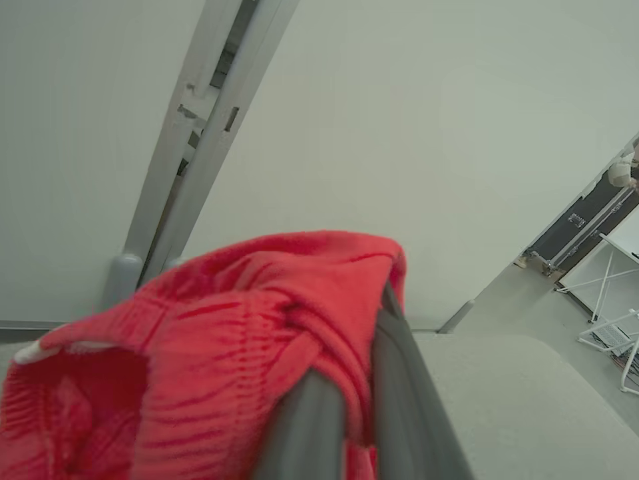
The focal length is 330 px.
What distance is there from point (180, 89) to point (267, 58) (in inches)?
4.35

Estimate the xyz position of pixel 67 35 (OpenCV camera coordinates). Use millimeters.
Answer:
(-248, -202, 327)

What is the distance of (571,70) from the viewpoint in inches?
23.00

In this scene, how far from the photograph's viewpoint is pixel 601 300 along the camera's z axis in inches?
111.59

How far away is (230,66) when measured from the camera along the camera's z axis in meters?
0.402

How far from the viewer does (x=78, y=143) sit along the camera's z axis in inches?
15.39

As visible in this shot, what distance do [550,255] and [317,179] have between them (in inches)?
145.11

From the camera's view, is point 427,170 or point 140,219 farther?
point 427,170

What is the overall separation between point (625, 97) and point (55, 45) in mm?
1078

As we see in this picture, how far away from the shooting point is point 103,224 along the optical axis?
462 mm

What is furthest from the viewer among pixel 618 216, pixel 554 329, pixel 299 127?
pixel 618 216

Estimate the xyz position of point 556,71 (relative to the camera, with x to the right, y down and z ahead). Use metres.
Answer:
(0.450, -0.323, 0.572)

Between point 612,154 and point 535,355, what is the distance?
63.7 centimetres

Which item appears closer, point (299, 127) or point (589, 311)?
point (299, 127)

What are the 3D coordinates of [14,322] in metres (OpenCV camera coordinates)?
(-0.454, 0.123, 0.505)

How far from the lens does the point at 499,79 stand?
541 millimetres

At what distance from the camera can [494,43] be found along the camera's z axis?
1.620 feet

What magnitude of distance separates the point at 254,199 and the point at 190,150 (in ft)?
0.382

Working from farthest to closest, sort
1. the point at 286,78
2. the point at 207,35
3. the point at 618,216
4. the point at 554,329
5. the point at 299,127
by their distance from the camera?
1. the point at 618,216
2. the point at 554,329
3. the point at 299,127
4. the point at 286,78
5. the point at 207,35

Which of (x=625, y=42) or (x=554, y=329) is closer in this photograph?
(x=625, y=42)

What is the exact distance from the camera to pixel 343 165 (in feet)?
1.781

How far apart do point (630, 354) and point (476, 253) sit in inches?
101.34

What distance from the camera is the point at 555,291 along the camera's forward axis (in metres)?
3.111
